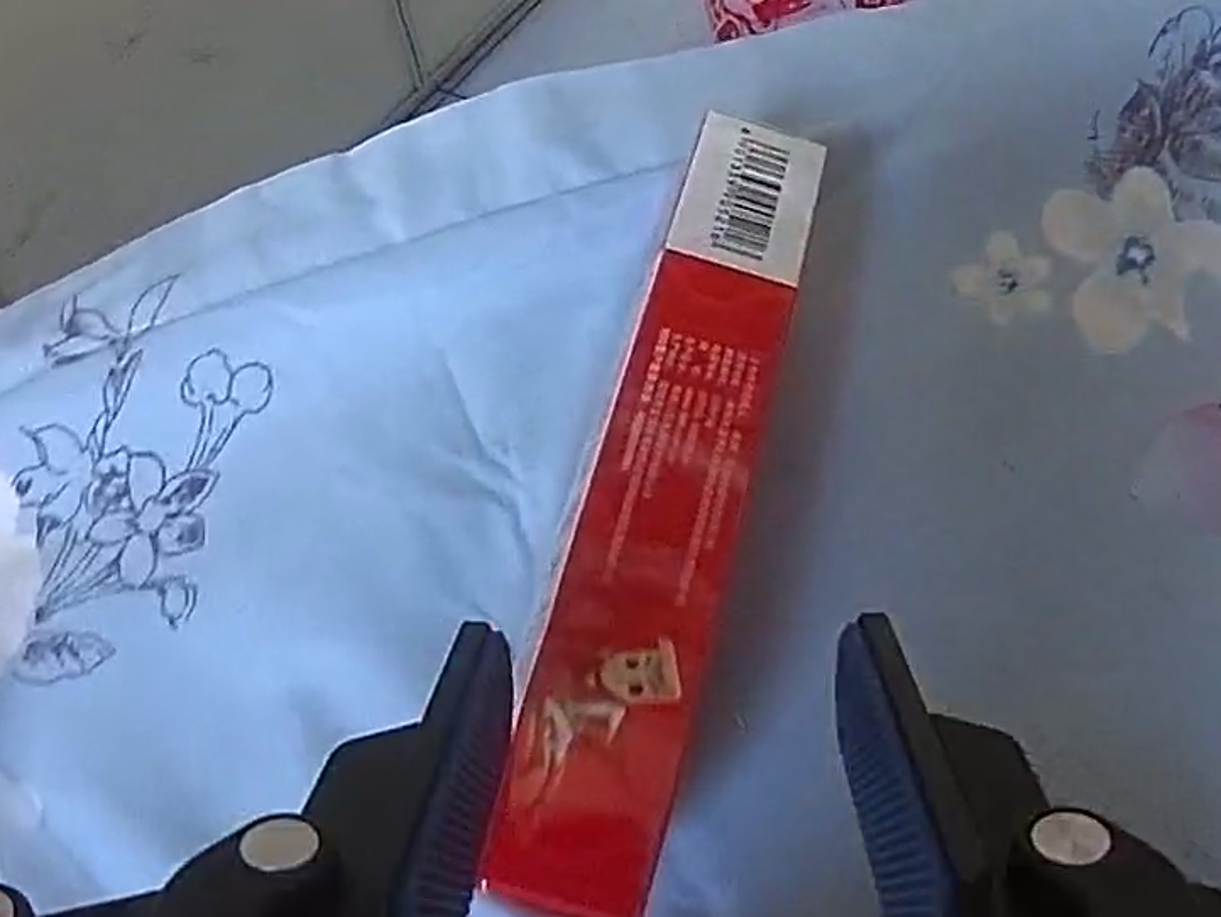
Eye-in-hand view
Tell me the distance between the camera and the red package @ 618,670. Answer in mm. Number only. 135
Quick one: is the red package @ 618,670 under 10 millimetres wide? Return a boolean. false
